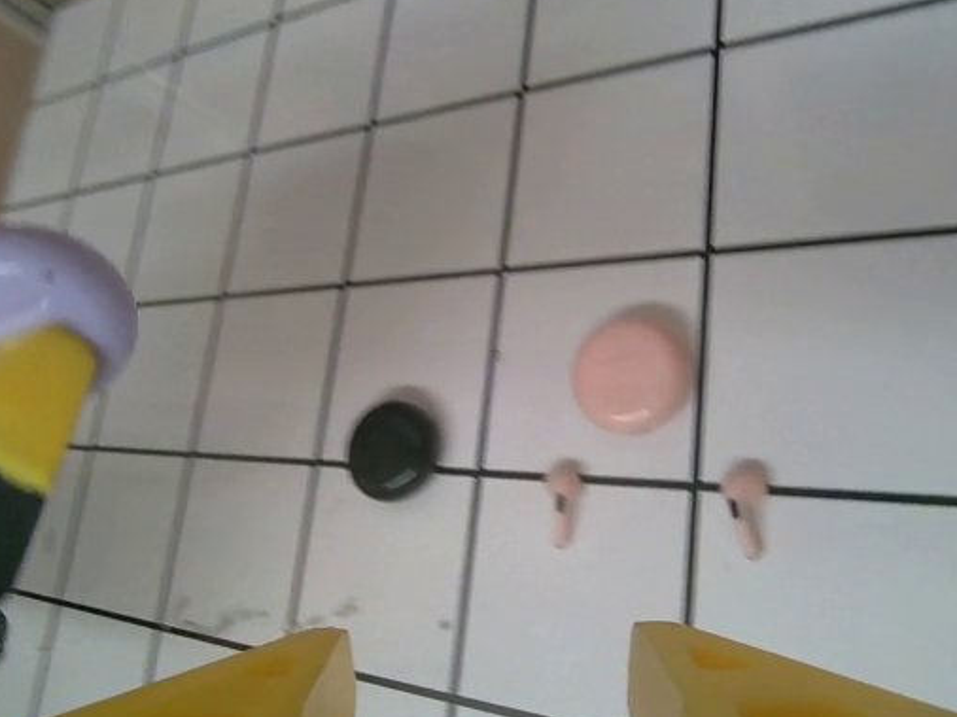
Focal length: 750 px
<question>Which side of the jaws is the tiny pink earbud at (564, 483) on in the picture, left or right?</question>
<answer>right</answer>
<question>Camera directions only: what left/right, up/down and forward/back move takes the tiny pink earbud at (564, 483) to the pale pink round charging case at (632, 379)? (in centimetres)</question>
<answer>right by 2.6; up by 4.4; back by 1.6</answer>
